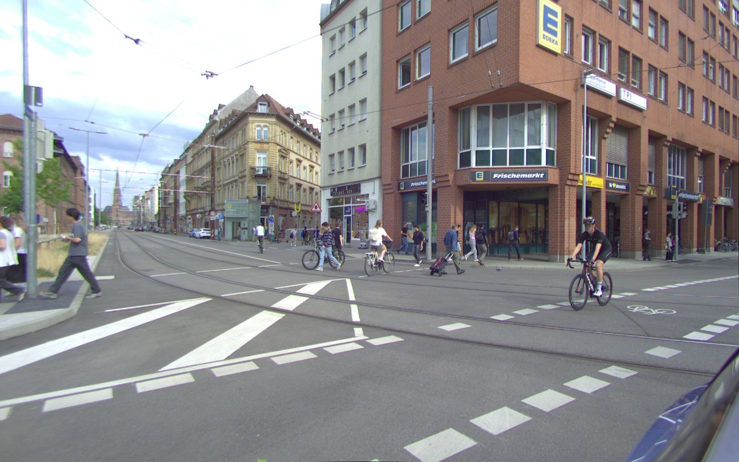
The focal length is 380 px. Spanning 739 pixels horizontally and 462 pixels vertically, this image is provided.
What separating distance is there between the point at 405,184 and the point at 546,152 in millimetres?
7778

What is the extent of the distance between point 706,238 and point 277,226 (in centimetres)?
4236

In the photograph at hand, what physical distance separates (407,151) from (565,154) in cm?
876

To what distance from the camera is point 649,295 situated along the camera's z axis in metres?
8.87

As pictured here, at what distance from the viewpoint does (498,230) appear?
2167 cm

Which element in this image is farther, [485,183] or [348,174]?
[348,174]

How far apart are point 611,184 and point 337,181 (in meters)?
17.2

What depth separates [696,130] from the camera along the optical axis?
26.2 metres

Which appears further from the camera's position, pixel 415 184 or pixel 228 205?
pixel 228 205

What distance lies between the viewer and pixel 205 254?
803 inches

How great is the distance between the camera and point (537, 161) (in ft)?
58.9

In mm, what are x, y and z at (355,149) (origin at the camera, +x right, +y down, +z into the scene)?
(-625, -5109, 26363)

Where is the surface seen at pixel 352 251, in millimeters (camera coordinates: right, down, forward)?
(-715, 1378, 22234)

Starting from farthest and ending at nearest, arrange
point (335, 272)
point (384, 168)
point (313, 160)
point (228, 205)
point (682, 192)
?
point (313, 160) > point (228, 205) > point (682, 192) > point (384, 168) > point (335, 272)

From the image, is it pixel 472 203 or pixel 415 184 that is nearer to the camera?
pixel 415 184

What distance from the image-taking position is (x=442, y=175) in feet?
63.6

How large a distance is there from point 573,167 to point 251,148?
39285mm

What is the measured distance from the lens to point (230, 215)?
42460mm

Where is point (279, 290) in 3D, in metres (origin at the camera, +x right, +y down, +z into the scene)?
(-2.03, 1.47, 9.09)

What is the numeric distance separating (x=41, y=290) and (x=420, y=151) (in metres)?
20.9

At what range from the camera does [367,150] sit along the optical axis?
25096 mm

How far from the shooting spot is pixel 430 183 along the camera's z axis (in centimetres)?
1893

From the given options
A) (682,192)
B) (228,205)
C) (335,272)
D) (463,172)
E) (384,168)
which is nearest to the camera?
(335,272)
